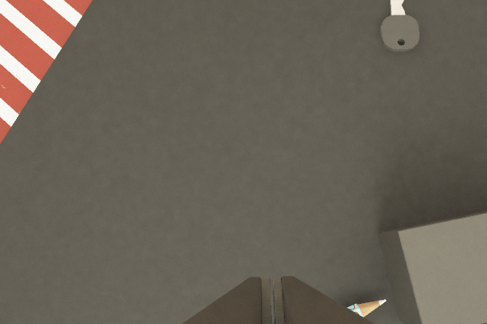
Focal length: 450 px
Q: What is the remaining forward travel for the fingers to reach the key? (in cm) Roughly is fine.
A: 16
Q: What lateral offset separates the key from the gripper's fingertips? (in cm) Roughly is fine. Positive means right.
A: +8
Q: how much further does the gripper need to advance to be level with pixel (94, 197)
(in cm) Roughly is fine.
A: 12
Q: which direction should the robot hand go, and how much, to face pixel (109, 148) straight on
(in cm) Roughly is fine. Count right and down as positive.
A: (-9, -1)
